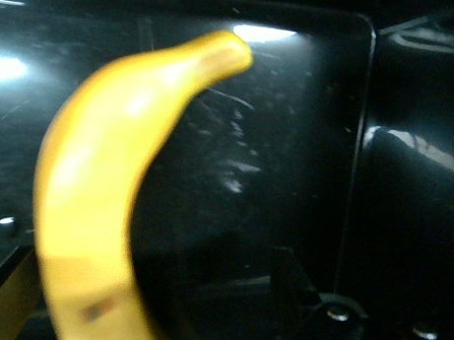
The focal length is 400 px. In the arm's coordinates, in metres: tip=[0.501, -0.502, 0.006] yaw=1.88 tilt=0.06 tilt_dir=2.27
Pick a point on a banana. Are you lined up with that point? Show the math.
Banana: pixel (107, 179)
Where the gripper would land: (155, 261)
Gap right in the image ≈ -0.015 m
Gap up in the image ≈ 0.046 m
Image right, in the arm's axes = (cos(yaw), sin(yaw)) = (cos(1.88), sin(1.88)) = (-0.304, 0.953)
Image up, in the arm's axes = (-sin(yaw), cos(yaw)) = (-0.953, -0.304)
Move = gap right * image right + gap up * image up = -0.015 * (-0.304, 0.953) + 0.046 * (-0.953, -0.304) = (-0.039, -0.028) m
New position = tip + move = (0.501, -0.502) + (-0.039, -0.028) = (0.462, -0.530) m
Distance to move = sqrt((-0.039)^2 + (-0.028)^2) = 0.048 m
Lined up (within 0.02 m)? 0.048 >= 0.02, so no
